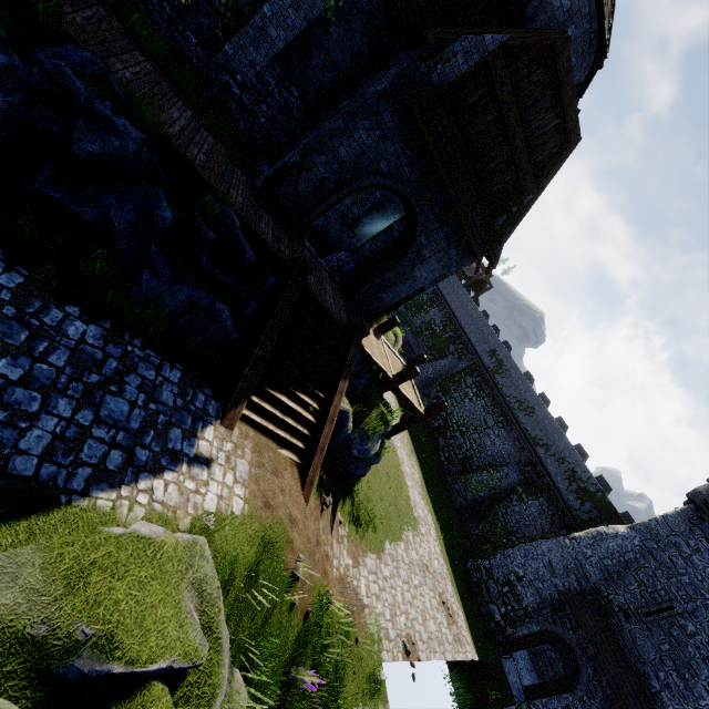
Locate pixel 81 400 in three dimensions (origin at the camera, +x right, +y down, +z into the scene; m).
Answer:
(-3.99, 0.67, 5.18)

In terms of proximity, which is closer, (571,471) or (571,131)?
(571,131)

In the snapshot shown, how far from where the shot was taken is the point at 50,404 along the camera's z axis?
4.80 meters

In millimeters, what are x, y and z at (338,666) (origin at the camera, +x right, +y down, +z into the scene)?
(-432, 8391, 9539)

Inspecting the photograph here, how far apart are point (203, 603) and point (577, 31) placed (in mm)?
18464

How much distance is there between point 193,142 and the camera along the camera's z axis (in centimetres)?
825

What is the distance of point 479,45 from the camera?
9.03 metres

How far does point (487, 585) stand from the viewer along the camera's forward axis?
22609 mm

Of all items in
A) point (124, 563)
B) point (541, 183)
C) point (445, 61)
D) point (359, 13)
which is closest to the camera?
point (124, 563)

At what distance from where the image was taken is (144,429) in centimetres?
582

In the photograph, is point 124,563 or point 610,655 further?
point 610,655

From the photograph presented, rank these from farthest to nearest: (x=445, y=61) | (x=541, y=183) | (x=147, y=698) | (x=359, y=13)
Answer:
(x=541, y=183) > (x=359, y=13) > (x=445, y=61) > (x=147, y=698)

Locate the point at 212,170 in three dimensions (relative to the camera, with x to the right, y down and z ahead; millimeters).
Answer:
(-3332, -4317, 8297)

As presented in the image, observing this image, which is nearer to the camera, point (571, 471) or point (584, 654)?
point (584, 654)

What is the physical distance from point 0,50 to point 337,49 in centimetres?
907

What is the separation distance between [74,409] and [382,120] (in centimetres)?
992

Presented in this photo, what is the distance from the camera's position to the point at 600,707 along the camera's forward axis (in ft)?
59.7

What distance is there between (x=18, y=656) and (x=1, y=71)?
289 inches

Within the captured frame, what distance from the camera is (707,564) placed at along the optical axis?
62.0 feet

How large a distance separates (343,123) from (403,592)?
16880 millimetres

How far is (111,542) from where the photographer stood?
4484 millimetres

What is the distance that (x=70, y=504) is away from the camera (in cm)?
444

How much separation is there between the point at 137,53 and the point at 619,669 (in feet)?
102
